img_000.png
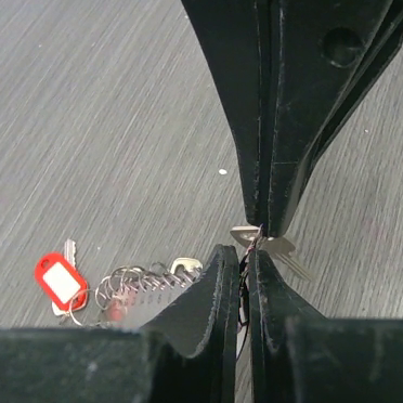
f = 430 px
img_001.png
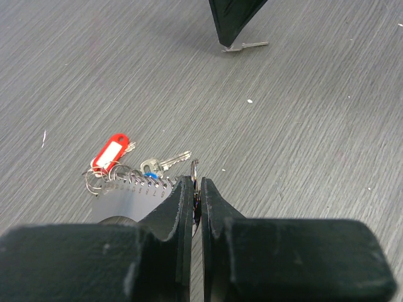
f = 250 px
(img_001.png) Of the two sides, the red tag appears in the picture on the left.
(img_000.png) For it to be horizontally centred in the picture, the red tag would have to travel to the right.
